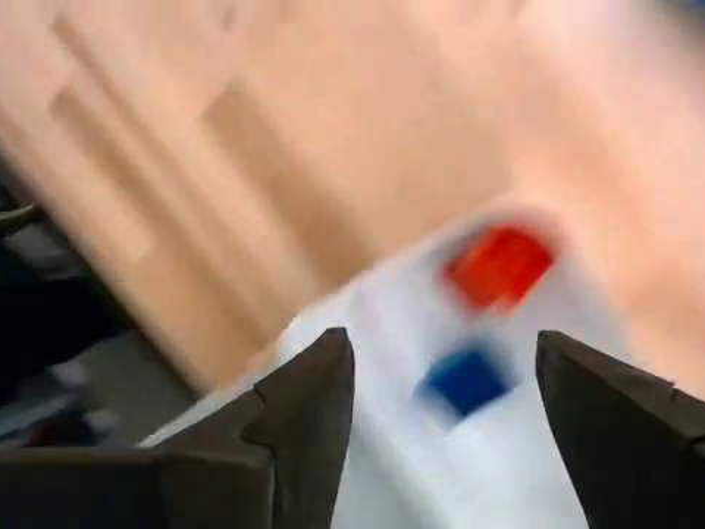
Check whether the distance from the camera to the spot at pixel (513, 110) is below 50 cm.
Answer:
Yes
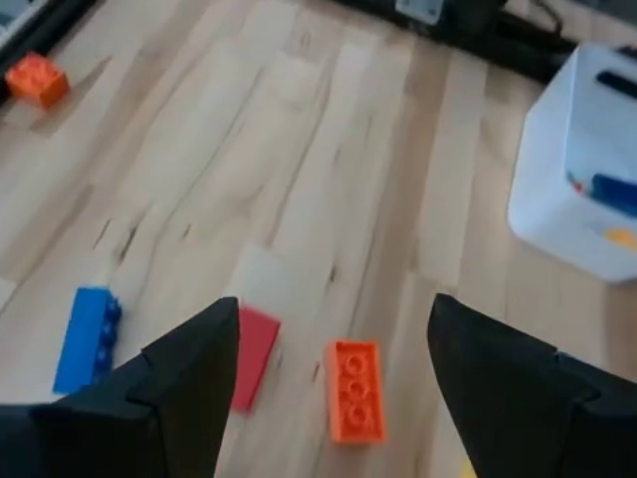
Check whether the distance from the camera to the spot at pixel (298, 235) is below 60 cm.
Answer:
Yes
